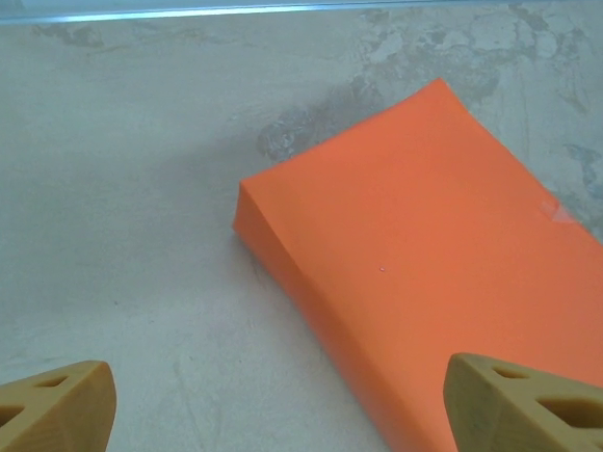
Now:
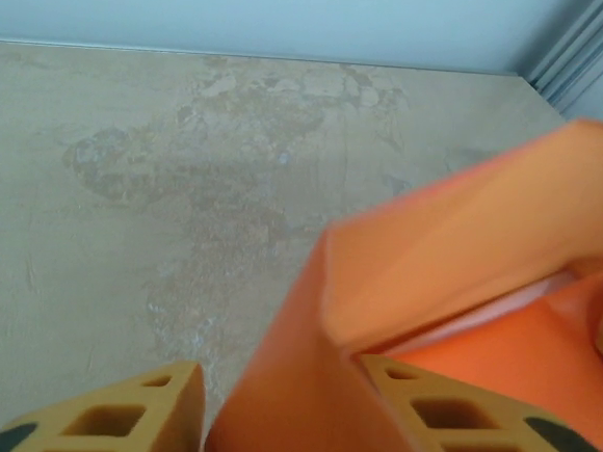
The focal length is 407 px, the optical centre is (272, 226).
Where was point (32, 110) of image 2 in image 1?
[219, 94]
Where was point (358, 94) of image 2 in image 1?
[533, 42]
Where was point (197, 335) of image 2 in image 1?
hidden
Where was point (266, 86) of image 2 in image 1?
[434, 43]
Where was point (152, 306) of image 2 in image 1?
hidden
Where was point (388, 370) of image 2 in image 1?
on the gripper
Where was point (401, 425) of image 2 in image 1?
on the gripper
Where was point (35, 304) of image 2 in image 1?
[267, 298]
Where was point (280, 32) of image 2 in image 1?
out of view
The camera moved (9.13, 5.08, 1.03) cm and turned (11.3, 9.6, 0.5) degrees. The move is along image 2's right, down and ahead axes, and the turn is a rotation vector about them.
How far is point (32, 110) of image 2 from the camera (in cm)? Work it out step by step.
Same point in image 1: (219, 94)
Lens distortion: small
Corrected for the turn = (219, 94) rotated by (-11.3, -9.6, -0.5) degrees = (150, 176)
Parallax in x = 150 − 32 = 118 px
Pixels from centre = 150 − 272 = -122 px
Depth = (focal length × move right − pixels from centre × move ahead) / parallax = (407 × 9.13 − (-122) × 1.03) / 118 = (3715.91 − (-125.66)) / 118 = 3841.57 / 118 = 32.6 cm
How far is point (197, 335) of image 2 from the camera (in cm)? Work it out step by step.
Same point in image 1: hidden, so can't triangulate
Depth ≈ 24.7 cm
